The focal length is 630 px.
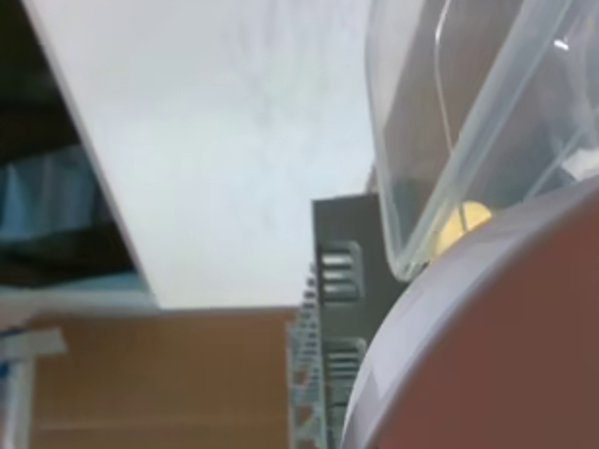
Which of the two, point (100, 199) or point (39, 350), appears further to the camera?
point (39, 350)

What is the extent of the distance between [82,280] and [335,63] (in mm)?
763

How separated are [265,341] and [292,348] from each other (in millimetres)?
196

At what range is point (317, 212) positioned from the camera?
0.620m

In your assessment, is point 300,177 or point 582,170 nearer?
point 582,170

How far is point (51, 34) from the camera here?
617 mm

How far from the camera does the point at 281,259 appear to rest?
3.556 ft

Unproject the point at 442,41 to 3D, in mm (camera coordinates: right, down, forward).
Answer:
(67, -85, 296)

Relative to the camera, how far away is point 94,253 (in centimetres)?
123.4

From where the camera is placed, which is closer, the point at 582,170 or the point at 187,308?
the point at 582,170

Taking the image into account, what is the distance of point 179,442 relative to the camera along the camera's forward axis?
3.827ft

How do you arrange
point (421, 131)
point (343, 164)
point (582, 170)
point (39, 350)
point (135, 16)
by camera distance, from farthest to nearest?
point (39, 350), point (343, 164), point (135, 16), point (421, 131), point (582, 170)

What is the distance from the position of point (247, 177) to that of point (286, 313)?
1.587 ft

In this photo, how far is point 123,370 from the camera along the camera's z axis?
3.981 ft

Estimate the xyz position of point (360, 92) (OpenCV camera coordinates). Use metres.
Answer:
(0.068, -0.144, 0.700)

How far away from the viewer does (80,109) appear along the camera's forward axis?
71.7cm

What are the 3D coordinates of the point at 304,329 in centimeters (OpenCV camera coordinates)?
(0.9, 17.2, 102.1)

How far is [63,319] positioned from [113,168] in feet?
1.759

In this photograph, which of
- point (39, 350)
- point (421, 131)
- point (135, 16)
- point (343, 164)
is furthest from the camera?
point (39, 350)

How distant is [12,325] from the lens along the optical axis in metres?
1.223

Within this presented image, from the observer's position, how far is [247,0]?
1.916 feet

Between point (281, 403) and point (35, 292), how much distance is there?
1.732ft

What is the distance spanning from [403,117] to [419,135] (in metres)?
0.011
